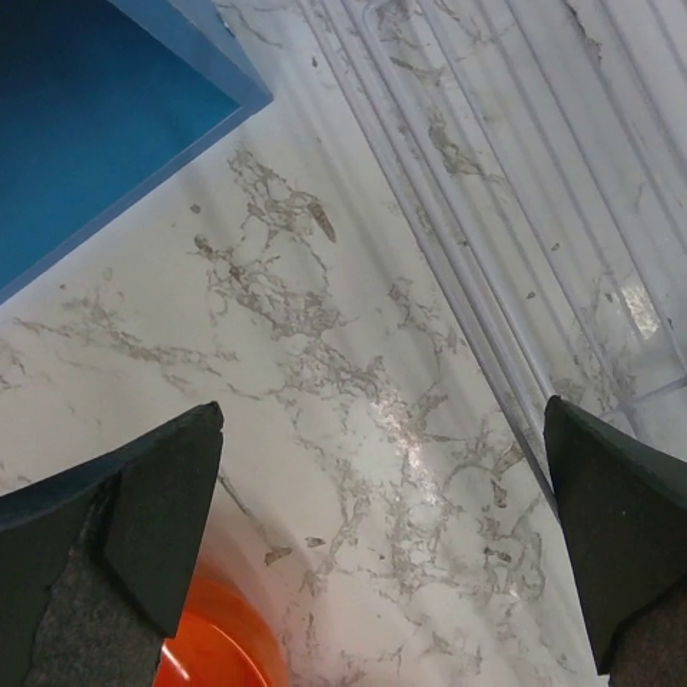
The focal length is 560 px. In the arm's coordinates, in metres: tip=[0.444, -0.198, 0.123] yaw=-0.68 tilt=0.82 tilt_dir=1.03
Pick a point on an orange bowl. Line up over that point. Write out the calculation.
Orange bowl: at (205, 659)
Going straight down, the gripper lands at: (419, 371)
Gap right in the picture ≈ -0.101 m
Gap up in the picture ≈ -0.137 m
Picture right, in the arm's axes = (cos(yaw), sin(yaw)) = (cos(-0.68), sin(-0.68)) = (0.778, -0.629)
Picture up, in the arm's axes = (-sin(yaw), cos(yaw)) = (0.629, 0.778)
Move = gap right * picture right + gap up * picture up = -0.101 * (0.778, -0.629) + (-0.137) * (0.629, 0.778) = (-0.165, -0.043) m
Goal = tip + move = (0.444, -0.198) + (-0.165, -0.043) = (0.279, -0.241) m
Distance to move = sqrt((-0.165)^2 + (-0.043)^2) = 0.171 m
Lined up already (within 0.02 m)? 0.171 >= 0.02, so no
